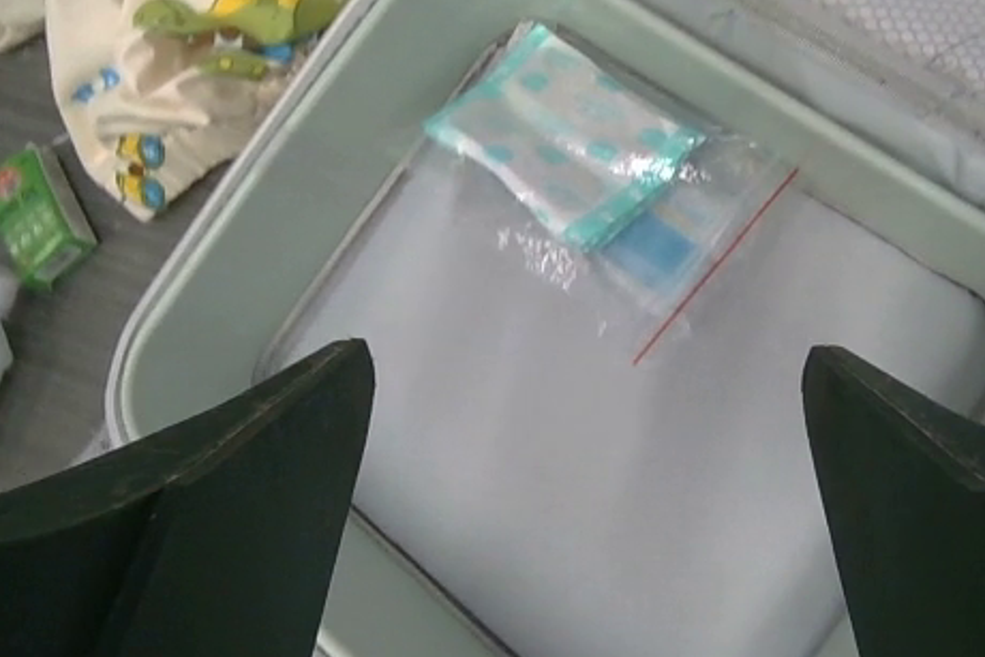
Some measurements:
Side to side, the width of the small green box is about 0.04 m.
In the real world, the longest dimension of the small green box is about 0.06 m.
